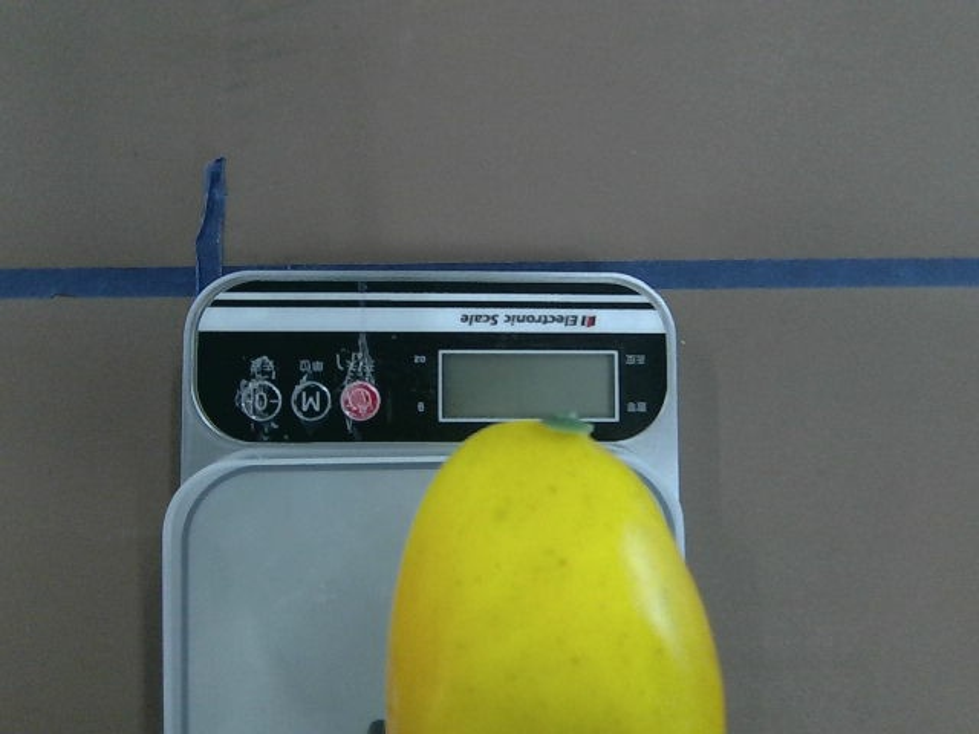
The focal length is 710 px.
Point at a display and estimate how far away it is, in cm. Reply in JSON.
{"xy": [528, 386], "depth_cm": 21.1}
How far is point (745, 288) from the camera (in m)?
0.24
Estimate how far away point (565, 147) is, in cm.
23.6
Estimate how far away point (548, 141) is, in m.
0.24
